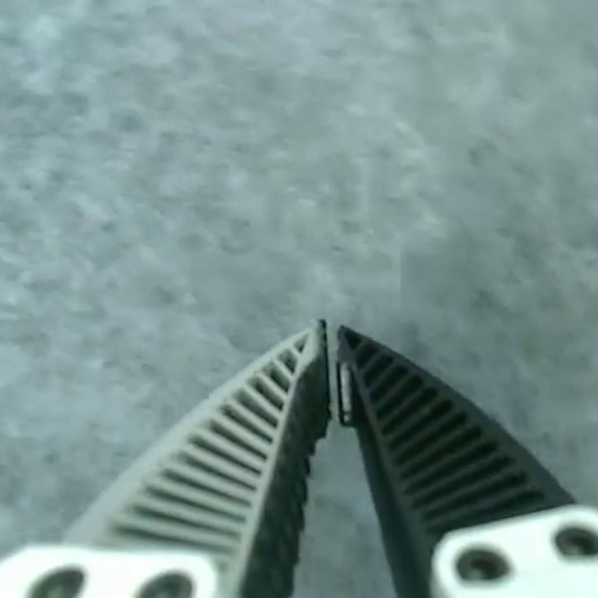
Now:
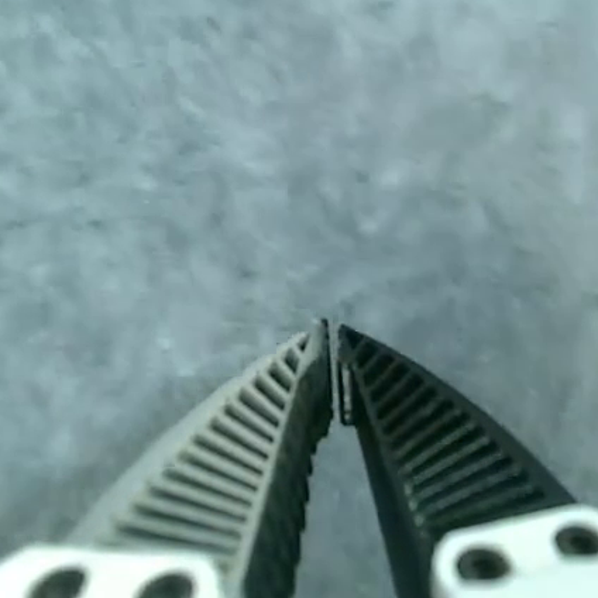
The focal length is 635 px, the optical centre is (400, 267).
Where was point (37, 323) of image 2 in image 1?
out of view
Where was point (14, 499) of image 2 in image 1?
out of view
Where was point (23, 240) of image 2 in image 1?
out of view
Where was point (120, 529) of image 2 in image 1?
on the gripper
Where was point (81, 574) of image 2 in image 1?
on the gripper
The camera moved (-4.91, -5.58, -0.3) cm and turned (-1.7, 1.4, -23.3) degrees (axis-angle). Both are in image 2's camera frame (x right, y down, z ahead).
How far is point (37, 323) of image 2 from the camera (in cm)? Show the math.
In image 1: out of view, so can't triangulate
Depth by eye ≈ 13.3 cm
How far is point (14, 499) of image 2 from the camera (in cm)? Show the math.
In image 1: out of view, so can't triangulate
Depth by eye ≈ 13.5 cm
